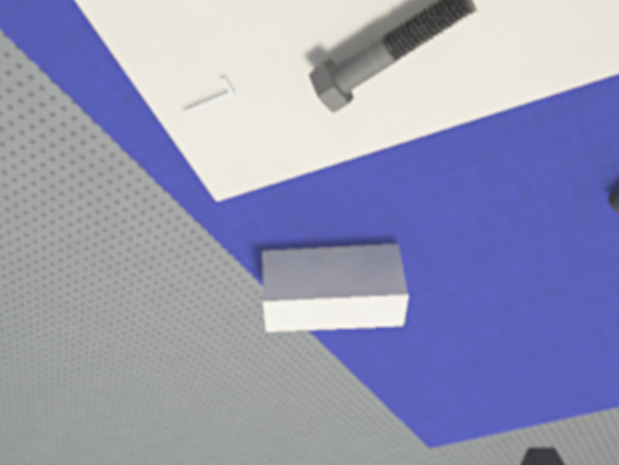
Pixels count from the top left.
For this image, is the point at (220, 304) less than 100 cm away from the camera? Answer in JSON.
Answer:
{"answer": false}
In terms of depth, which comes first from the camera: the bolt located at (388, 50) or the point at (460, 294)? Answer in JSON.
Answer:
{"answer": "bolt located at (388, 50)"}
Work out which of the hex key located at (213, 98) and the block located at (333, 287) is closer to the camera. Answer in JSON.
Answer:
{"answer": "hex key"}
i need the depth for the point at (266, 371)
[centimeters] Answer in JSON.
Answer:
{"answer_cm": 187.4}
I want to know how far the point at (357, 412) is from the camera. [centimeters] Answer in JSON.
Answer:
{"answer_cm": 209.7}
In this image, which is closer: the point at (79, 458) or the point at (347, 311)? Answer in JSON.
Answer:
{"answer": "point at (347, 311)"}
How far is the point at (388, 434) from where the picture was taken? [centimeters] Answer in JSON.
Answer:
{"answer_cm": 223.3}
